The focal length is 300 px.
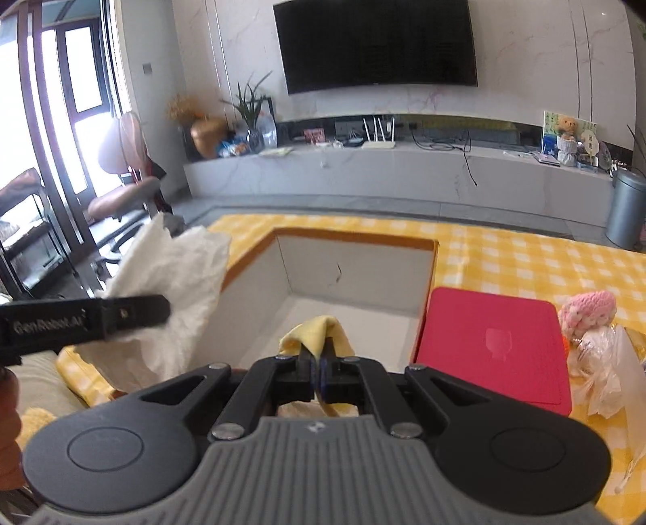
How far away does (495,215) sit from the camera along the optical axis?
1.400m

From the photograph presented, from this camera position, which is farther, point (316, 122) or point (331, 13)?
point (316, 122)

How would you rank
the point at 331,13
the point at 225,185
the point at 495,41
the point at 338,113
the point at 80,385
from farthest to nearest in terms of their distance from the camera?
the point at 225,185 > the point at 338,113 > the point at 331,13 > the point at 495,41 > the point at 80,385

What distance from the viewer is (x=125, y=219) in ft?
7.323

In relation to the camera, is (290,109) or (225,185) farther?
(225,185)

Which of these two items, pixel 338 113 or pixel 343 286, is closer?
pixel 343 286

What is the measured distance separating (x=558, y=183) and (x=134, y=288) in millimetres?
1802

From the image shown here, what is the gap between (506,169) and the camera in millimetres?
1314

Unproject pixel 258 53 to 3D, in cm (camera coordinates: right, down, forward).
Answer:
(-43.3, -156.2, 170.7)

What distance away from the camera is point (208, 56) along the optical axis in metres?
1.843

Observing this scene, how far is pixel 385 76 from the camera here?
56.66 inches

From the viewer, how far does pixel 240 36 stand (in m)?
1.657

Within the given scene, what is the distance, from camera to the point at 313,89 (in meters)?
1.664

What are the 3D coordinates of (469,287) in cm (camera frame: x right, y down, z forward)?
(20.8, 1.9, 38.4)

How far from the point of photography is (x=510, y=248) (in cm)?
44.9

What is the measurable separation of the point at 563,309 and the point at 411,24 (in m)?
1.697

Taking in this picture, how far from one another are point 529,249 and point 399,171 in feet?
4.220

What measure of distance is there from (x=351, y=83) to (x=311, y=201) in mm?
786

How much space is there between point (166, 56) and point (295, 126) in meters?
1.400

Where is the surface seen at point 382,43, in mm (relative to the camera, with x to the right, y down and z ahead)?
(354, -1291, 1321)

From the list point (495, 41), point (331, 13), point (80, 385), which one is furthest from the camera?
point (331, 13)

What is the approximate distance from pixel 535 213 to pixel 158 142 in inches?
109.72

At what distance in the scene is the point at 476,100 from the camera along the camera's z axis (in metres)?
1.369
